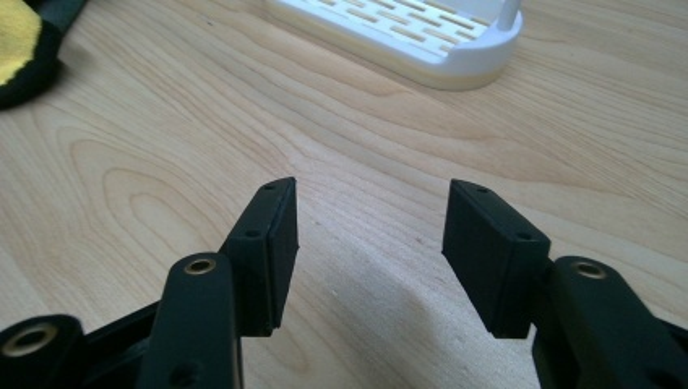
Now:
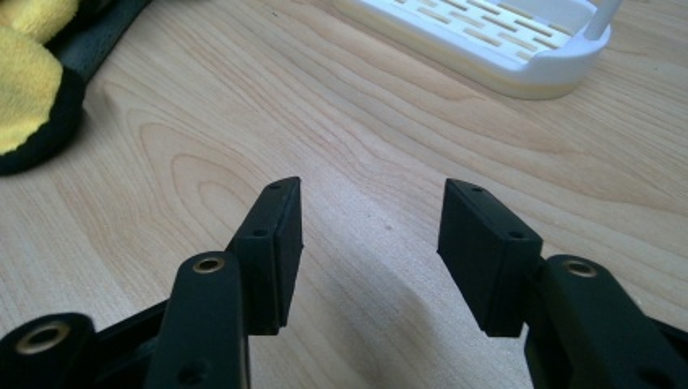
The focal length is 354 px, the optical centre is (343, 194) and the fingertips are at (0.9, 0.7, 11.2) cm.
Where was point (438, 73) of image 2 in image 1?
[368, 71]
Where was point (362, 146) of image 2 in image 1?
[293, 147]
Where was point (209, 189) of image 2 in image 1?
[141, 201]
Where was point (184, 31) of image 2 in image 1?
[117, 46]
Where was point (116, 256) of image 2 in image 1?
[43, 276]
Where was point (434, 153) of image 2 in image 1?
[362, 148]
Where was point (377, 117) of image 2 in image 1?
[308, 118]
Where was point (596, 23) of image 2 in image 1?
[506, 14]
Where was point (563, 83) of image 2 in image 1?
[486, 73]
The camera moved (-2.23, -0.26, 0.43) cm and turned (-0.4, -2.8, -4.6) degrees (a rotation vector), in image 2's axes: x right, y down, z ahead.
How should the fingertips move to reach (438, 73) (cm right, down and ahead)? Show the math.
Match in image 1: (368, 71)
Lens distortion: small
Corrected for the turn = (368, 71) rotated by (0.4, 2.8, 4.6) degrees = (396, 71)
Disparity in x = 396 − 438 = -42 px
Pixels from centre = 396 − 343 = 53 px
Depth = (focal length × move right − pixels from centre × move ahead) ÷ disparity = (354 × (-2.23) − 53 × 0.43) ÷ (-42) = (-789.42 − 22.79) ÷ (-42) = -812.21 ÷ (-42) = 19.3 cm
Right of the camera = (x − centre x) × depth ÷ focal length = (438 − 343) × 19.3 ÷ 354 = 5.2 cm
Down from the camera = (y − centre y) × depth ÷ focal length = (73 − 194) × 19.3 ÷ 354 = -6.6 cm
From the fingertips = (right, down, depth) − fingertips = (5.2, -6.6, 19.3) − (0.9, 0.7, 11.2) = (4.3, -7.3, 8.1) cm
Between the fingers? no
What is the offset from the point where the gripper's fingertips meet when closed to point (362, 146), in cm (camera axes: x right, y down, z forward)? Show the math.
Match in image 1: (293, 147)
Lens distortion: small
Corrected for the turn = (293, 147) rotated by (0.4, 2.8, 4.6) degrees = (314, 142)
Disparity in x = 314 − 362 = -48 px
Pixels from centre = 314 − 343 = -29 px
Depth = (focal length × move right − pixels from centre × move ahead) ÷ disparity = (354 × (-2.23) − (-29) × 0.43) ÷ (-48) = (-789.42 − (-12.47)) ÷ (-48) = -776.95 ÷ (-48) = 16.2 cm
Right of the camera = (x − centre x) × depth ÷ focal length = (362 − 343) × 16.2 ÷ 354 = 0.9 cm
Down from the camera = (y − centre y) × depth ÷ focal length = (146 − 194) × 16.2 ÷ 354 = -2.2 cm
From the fingertips = (right, down, depth) − fingertips = (0.9, -2.2, 16.2) − (0.9, 0.7, 11.2) = (0.0, -2.9, 5.0) cm
Between the fingers? no
